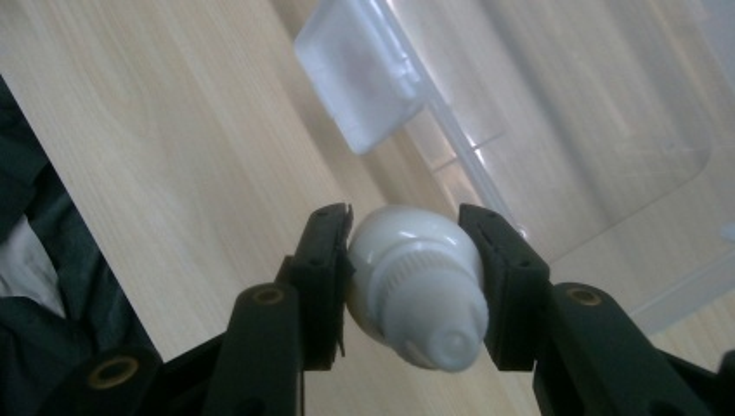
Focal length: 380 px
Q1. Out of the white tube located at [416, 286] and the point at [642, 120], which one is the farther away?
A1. the point at [642, 120]

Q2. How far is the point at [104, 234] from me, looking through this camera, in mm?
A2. The depth is 247 mm.

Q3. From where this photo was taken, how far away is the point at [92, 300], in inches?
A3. The camera is 13.0 in from the point at [92, 300].

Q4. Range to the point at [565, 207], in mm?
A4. Looks like 252 mm.

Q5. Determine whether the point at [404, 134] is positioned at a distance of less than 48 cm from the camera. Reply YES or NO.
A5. YES

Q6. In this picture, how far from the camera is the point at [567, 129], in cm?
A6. Looks like 25.1 cm.

